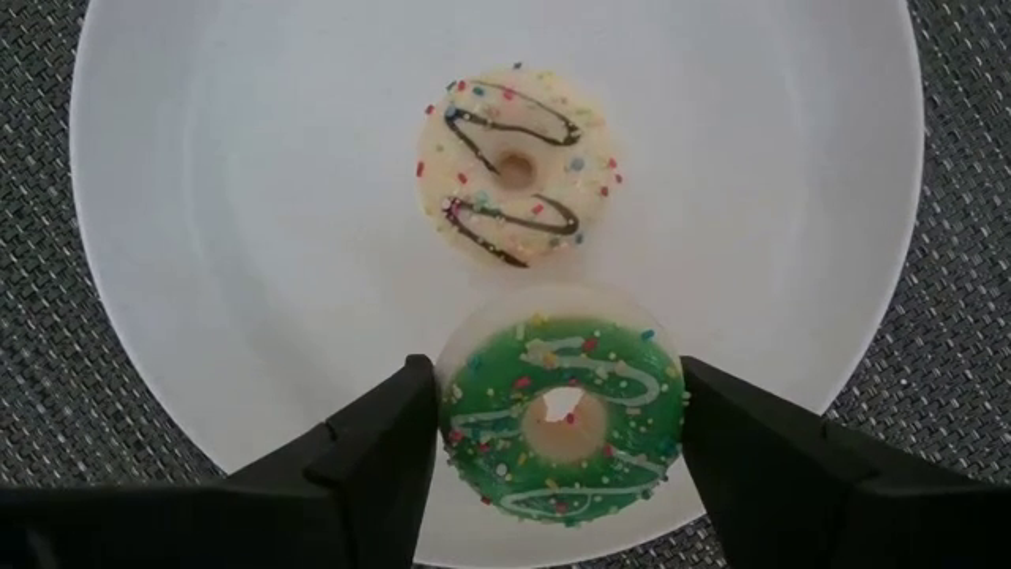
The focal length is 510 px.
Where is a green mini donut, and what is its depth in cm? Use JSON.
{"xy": [559, 468], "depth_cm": 9.4}
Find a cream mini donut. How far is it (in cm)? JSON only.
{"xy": [517, 163], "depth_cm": 11.8}
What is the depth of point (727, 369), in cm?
12.7
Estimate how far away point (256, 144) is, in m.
0.14
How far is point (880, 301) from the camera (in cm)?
11.3
